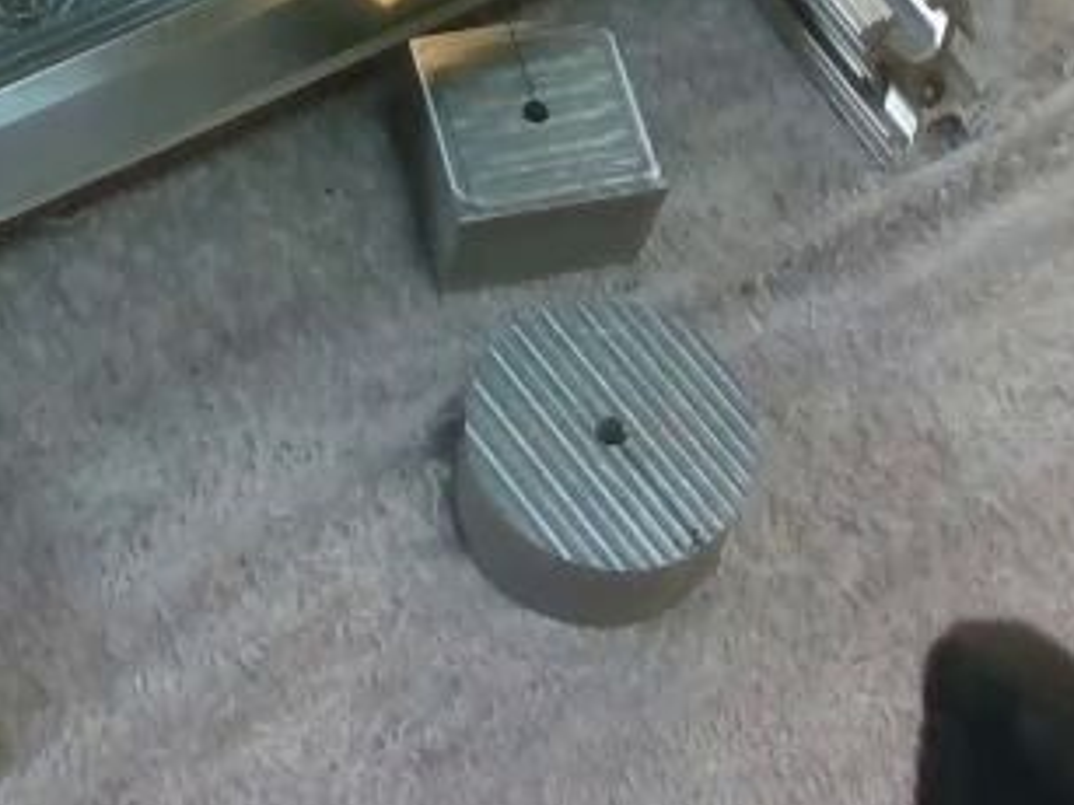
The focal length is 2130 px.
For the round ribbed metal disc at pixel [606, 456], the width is 5 centimetres.
